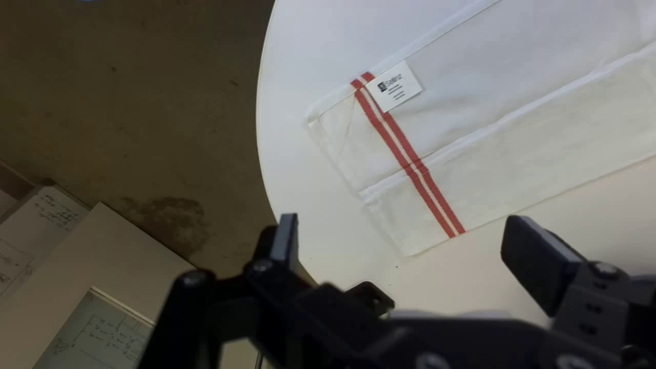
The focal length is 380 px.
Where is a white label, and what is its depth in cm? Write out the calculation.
Position in the image: (399, 87)
Endpoints: (374, 99), (414, 75)
Apparent size = √((414 − 374)² + (99 − 75)²) = 47 px
Physical size ≈ 5.2 cm
Depth = focal length × physical size / apparent size = 380 × 5.2 / 47 = 42.0 cm
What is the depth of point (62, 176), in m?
1.500
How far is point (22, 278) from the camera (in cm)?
128.4
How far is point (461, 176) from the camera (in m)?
0.493
